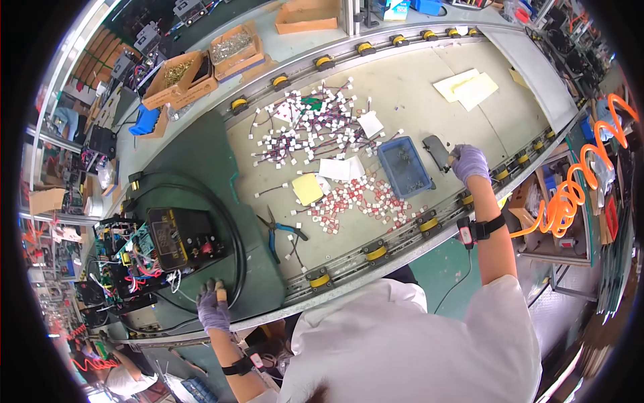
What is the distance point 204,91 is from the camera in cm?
50.7

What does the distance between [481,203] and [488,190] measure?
3.1 centimetres

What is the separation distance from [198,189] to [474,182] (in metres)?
0.658

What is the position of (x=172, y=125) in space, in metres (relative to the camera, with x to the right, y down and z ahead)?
(-0.581, -0.273, 0.535)

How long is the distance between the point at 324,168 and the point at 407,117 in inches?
11.34

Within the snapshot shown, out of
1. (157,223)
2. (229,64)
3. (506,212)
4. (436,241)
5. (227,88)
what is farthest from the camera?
(506,212)

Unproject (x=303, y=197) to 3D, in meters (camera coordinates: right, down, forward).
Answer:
(-0.079, -0.009, 0.535)

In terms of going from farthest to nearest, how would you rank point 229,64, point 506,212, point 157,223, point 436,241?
point 506,212 → point 229,64 → point 436,241 → point 157,223

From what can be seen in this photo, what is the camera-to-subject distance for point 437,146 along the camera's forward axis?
0.525m

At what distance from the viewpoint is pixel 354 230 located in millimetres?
519

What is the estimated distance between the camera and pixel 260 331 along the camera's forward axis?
79.7cm

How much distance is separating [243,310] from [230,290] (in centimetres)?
6.1

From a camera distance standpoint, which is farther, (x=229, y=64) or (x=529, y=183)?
(x=529, y=183)

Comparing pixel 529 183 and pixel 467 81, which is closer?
pixel 467 81

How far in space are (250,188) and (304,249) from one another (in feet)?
0.754

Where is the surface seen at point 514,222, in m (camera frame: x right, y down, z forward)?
(1.367, 0.157, 1.103)

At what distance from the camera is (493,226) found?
0.309 metres

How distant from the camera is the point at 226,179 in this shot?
472mm

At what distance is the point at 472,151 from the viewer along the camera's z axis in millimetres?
359

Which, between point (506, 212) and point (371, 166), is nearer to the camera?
point (371, 166)

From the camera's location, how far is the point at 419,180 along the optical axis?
0.514 metres

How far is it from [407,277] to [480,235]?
9.82 inches

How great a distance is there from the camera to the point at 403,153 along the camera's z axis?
522 mm
